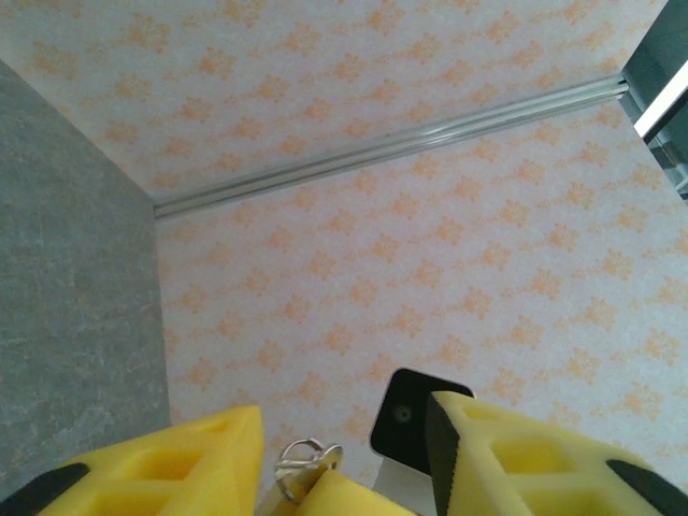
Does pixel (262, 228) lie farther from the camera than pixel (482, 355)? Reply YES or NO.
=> YES
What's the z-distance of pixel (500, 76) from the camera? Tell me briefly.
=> Pixel (500, 76) is at a depth of 75.6 centimeters.
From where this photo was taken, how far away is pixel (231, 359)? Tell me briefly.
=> In camera coordinates, pixel (231, 359) has a depth of 73.9 centimeters.
